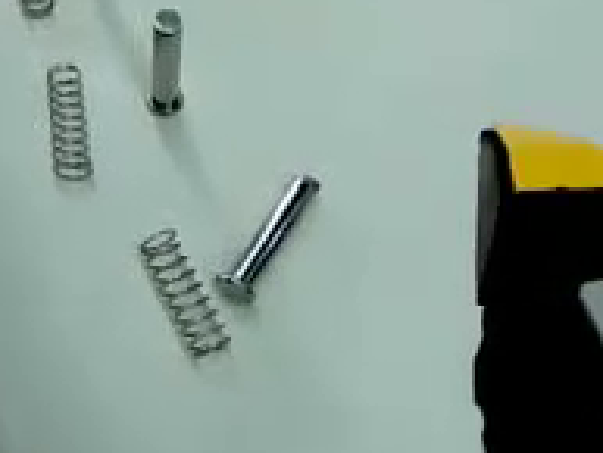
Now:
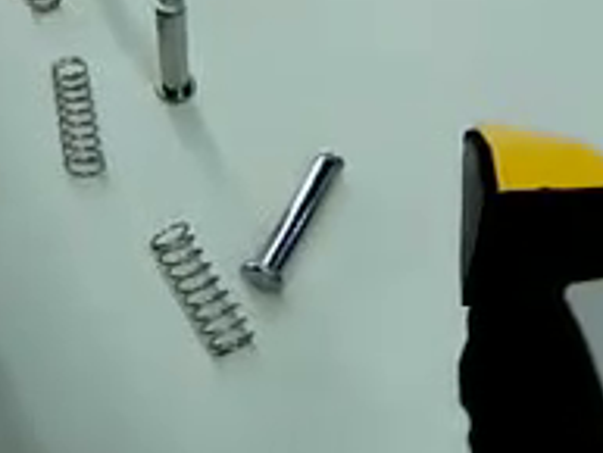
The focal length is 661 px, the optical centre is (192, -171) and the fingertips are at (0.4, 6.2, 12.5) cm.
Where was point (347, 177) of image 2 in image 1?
[321, 200]
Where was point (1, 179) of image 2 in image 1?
out of view
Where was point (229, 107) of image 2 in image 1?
[216, 123]
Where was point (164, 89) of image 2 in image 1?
[153, 101]
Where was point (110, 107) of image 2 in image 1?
[101, 115]
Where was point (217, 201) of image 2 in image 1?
[198, 213]
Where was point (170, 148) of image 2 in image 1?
[157, 159]
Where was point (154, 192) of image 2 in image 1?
[139, 200]
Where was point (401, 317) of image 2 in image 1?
[367, 329]
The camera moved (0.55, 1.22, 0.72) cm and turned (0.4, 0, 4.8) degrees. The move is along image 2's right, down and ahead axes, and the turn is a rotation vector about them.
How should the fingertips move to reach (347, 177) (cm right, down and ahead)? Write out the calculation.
Match in image 1: (321, 200)
Lens distortion: too large to triangulate
Depth by eye ~ 22.6 cm
Right of the camera ~ 6.0 cm
Down from the camera ~ 13.5 cm
From the fingertips = (right, down, depth) - fingertips = (6.0, 13.5, 22.6) - (0.4, 6.2, 12.5) = (5.6, 7.3, 10.1) cm
Would the fingertips close on that exact spot? no
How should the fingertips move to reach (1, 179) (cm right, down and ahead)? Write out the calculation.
Match in image 1: out of view, so can't triangulate
Depth by eye ~ 22.7 cm
Right of the camera ~ -7.5 cm
Down from the camera ~ 13.8 cm
From the fingertips = (right, down, depth) - fingertips = (-7.5, 13.8, 22.7) - (0.4, 6.2, 12.5) = (-7.9, 7.6, 10.2) cm
Would the fingertips close on that exact spot? no
